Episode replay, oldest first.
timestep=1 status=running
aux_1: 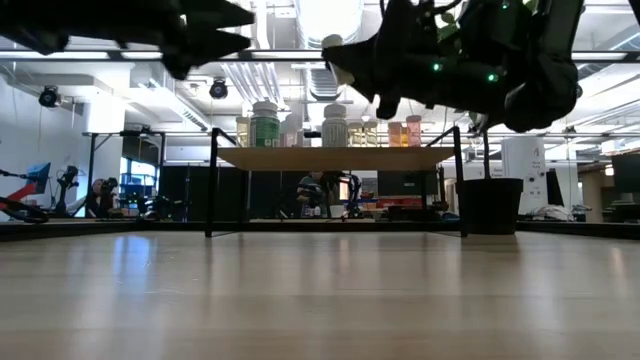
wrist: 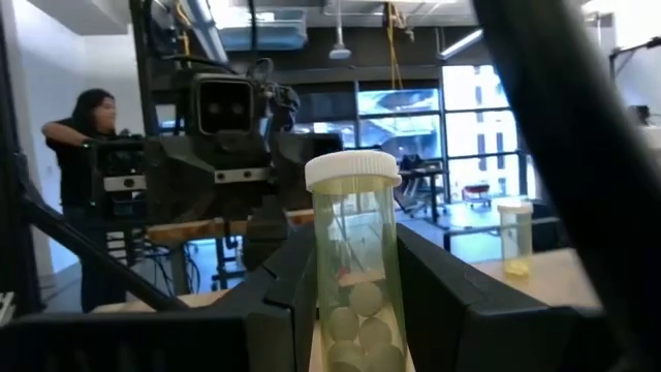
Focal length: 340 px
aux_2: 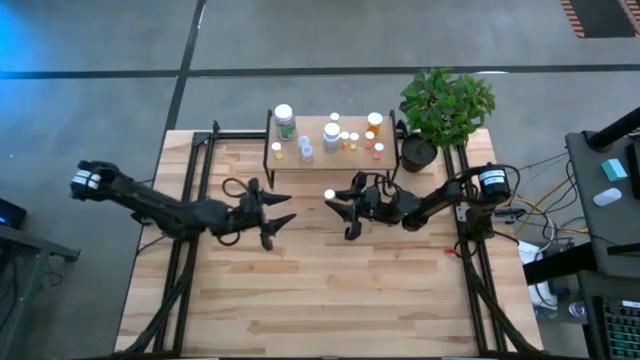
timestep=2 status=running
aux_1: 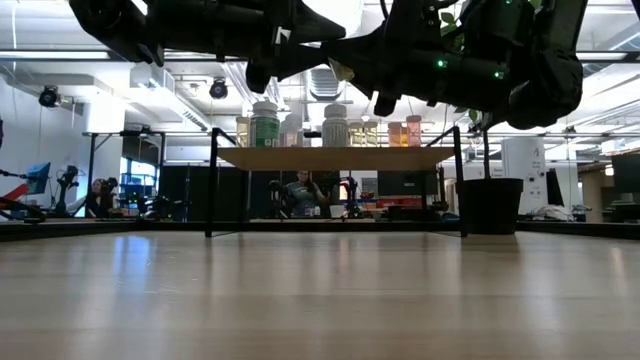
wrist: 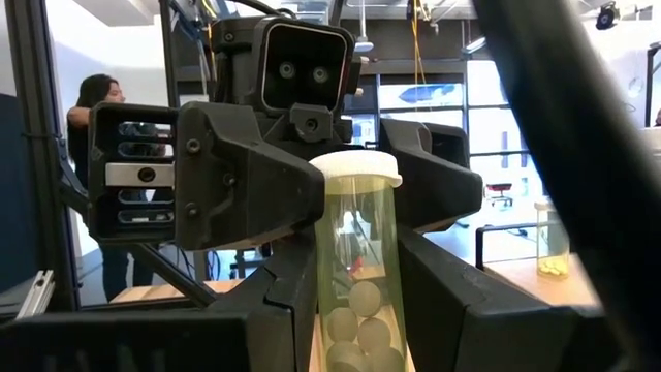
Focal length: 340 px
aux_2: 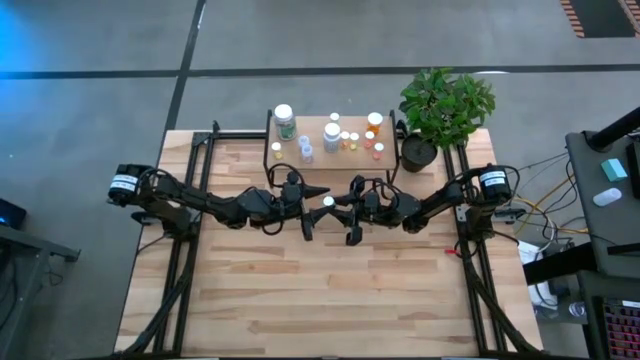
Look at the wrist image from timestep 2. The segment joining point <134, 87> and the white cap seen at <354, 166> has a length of 4.4 metres.
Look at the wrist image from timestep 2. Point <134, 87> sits 3.7 metres from the camera.
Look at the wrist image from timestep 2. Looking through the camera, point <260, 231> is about 0.1 metres away.
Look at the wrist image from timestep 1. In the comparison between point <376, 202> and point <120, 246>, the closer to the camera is point <376, 202>.
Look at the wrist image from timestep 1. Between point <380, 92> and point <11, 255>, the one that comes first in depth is point <11, 255>.
